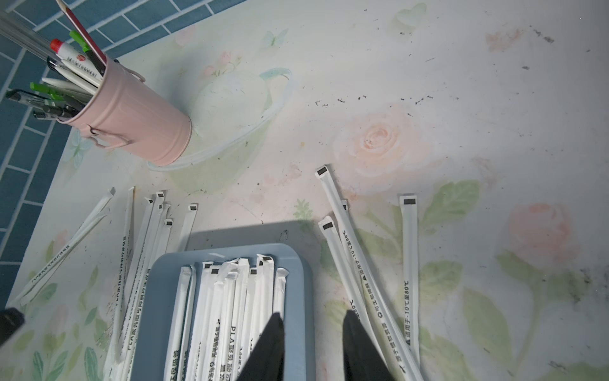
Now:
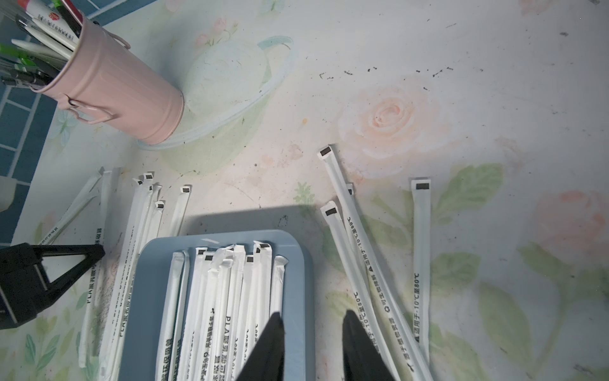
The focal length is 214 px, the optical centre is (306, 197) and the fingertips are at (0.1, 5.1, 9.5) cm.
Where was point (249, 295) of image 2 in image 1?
[253, 306]
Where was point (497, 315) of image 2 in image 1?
[480, 318]
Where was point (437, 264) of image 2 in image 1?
[425, 272]
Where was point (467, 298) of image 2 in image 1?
[452, 303]
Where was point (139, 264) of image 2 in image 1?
[148, 279]
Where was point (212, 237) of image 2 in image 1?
[218, 252]
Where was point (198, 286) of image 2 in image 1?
[205, 298]
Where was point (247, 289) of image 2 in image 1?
[251, 300]
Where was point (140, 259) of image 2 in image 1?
[150, 274]
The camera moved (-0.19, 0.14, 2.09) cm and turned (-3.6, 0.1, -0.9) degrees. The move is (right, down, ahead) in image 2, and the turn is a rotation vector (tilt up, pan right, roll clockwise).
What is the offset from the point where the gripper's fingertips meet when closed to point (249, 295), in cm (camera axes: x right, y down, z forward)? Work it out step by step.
Match in image 1: (253, 306)
Lens distortion: small
With the camera's turn undone = (253, 306) rotated by (3.6, -0.1, 0.9) degrees = (253, 289)
Disparity in y = 289 - 295 = -6 px, too small to triangulate
Depth by eye ≈ 21.1 cm
Right of the camera ≈ -5.6 cm
Down from the camera ≈ 9.0 cm
From the fingertips = (right, down, depth) - fingertips = (-5.6, 9.0, 21.1) - (0.1, 5.1, 9.5) = (-5.7, 3.9, 11.6) cm
Between the fingers? no
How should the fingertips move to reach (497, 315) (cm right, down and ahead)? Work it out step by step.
Match in image 1: (480, 318)
Lens distortion: small
With the camera's turn undone = (480, 318) rotated by (3.6, -0.1, 0.9) degrees = (472, 303)
Disparity in x = 472 - 497 = -25 px
Pixels from centre = 472 - 306 = 166 px
Depth = (focal length · move right - pixels from centre · move ahead) / disparity = (214 · (-0.19) - 166 · 2.09) / (-25) = (-40.66 - 346.94) / (-25) = -387.6 / (-25) = 15.5 cm
Right of the camera ≈ 13.9 cm
Down from the camera ≈ 8.0 cm
From the fingertips = (right, down, depth) - fingertips = (13.9, 8.0, 15.5) - (0.1, 5.1, 9.5) = (13.8, 2.9, 6.0) cm
Between the fingers? no
